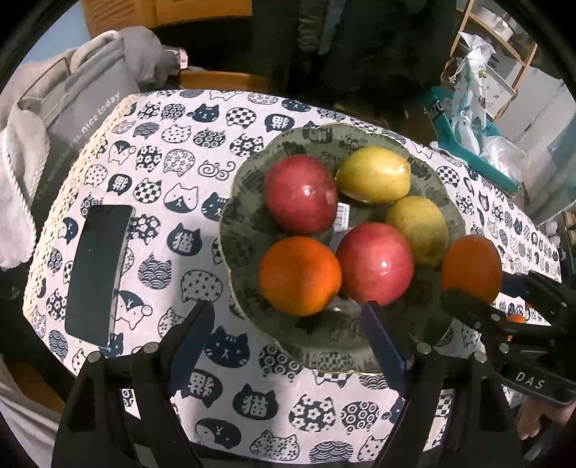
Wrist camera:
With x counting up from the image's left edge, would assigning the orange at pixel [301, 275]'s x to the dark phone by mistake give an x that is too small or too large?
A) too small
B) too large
B
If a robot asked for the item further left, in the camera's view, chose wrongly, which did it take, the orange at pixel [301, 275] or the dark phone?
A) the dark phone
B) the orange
B
